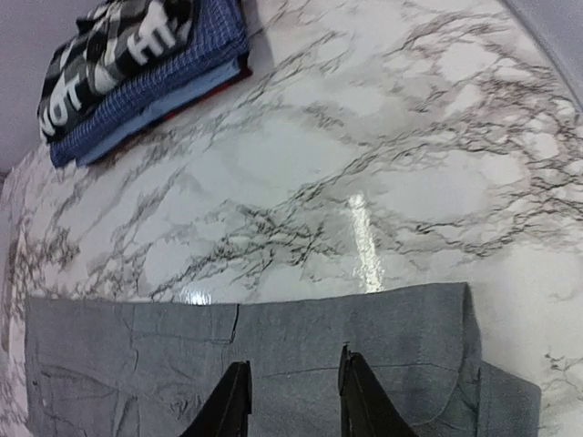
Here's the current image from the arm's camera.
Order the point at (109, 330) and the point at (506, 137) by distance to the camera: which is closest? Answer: The point at (506, 137)
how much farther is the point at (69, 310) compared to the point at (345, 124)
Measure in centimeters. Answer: 9.1 cm
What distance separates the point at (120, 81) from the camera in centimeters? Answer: 26.6 cm
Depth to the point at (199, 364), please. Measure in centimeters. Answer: 23.0 cm
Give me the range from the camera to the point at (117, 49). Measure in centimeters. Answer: 24.7 cm
